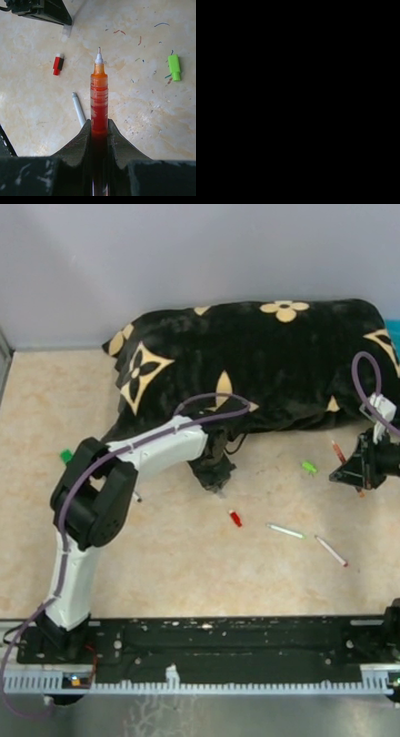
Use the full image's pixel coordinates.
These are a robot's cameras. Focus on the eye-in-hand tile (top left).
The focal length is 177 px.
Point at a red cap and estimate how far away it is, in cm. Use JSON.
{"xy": [58, 65], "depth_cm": 32.6}
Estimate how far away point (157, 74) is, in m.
0.25
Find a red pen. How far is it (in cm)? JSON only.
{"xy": [99, 94], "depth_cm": 9.3}
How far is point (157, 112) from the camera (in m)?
0.25
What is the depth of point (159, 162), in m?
0.04
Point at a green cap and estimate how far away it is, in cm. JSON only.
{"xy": [174, 67], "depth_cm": 23.3}
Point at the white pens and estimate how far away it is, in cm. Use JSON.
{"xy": [78, 107], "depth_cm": 30.2}
